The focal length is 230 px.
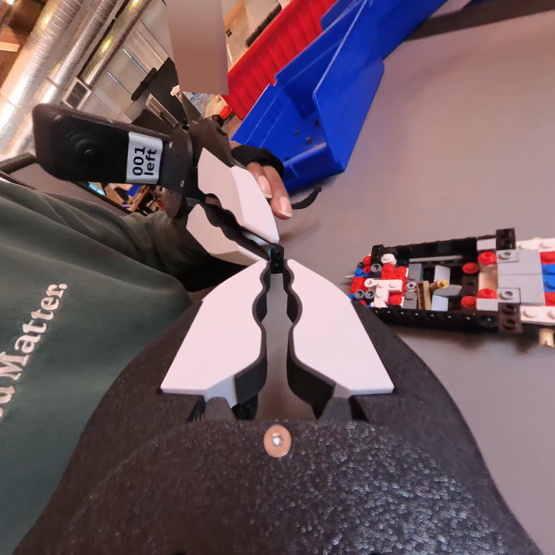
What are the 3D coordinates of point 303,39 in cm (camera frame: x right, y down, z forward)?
(6.9, -61.9, 60.5)

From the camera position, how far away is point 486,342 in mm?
132

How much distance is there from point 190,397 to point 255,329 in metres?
0.029

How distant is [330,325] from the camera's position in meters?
0.084

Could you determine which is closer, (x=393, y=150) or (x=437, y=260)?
(x=437, y=260)

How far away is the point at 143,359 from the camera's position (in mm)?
71

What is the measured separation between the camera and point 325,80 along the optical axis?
0.264 meters

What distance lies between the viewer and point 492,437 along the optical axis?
11.2cm

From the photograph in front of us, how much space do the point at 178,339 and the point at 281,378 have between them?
0.483ft

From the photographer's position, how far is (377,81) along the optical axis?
1.292ft

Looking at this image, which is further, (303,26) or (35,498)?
(303,26)

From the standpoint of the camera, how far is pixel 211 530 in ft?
0.126

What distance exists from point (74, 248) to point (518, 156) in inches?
16.47

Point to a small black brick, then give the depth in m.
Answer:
(277,259), 0.137 m

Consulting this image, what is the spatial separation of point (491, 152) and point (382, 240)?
110 mm

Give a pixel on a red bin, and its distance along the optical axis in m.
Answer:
[261,66], 0.623 m

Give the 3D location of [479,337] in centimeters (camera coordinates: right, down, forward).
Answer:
(11.7, 3.5, 13.5)

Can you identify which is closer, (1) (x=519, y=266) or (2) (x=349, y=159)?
(1) (x=519, y=266)

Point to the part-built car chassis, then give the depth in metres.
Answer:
[450, 285], 0.151 metres

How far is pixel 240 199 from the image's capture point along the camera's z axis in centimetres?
14.0
